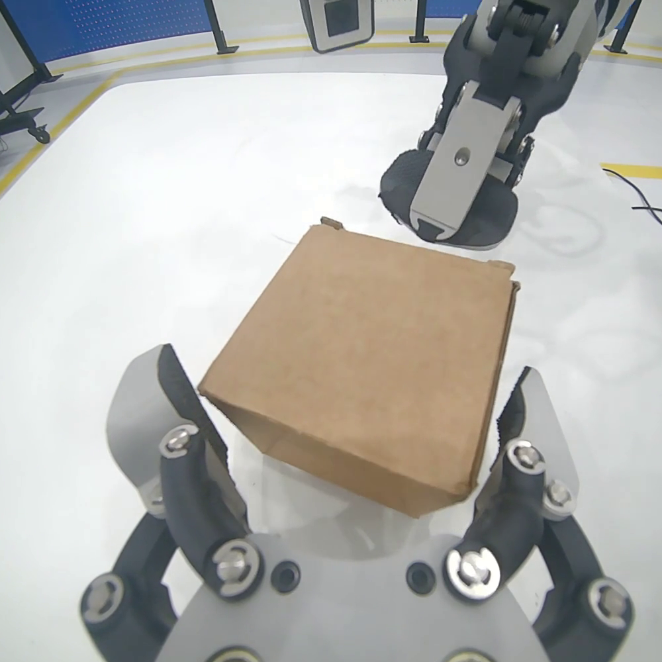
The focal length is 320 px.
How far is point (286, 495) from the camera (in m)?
0.151
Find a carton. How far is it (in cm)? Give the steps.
Location: (368, 357)
Endpoints: (232, 336), (494, 398)
Apparent span = sqrt((494 - 232)^2 + (398 - 336)^2) = 269 px
Physical span ≈ 8.2 cm
Depth = focal length * physical span / apparent span = 320 * 8.2 / 269 = 9.8 cm
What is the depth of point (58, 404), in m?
0.173
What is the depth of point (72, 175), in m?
0.296
